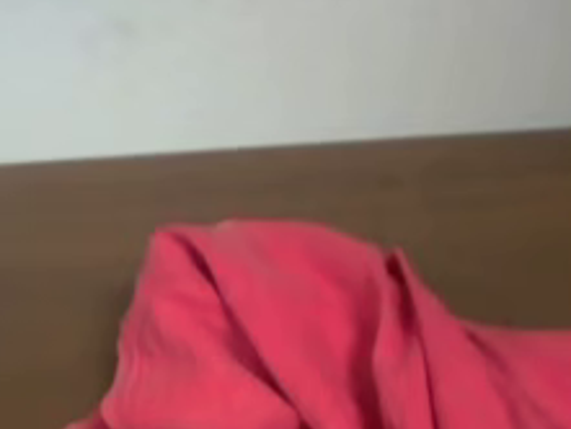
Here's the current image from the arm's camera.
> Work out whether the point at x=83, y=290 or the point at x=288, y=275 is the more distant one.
The point at x=83, y=290
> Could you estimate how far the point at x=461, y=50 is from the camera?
Approximately 614 millimetres
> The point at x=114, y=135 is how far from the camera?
Approximately 629 millimetres
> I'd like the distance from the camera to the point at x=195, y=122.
Approximately 627 millimetres
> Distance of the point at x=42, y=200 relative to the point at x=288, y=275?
Approximately 258 millimetres
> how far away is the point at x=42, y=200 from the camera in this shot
Approximately 578 millimetres
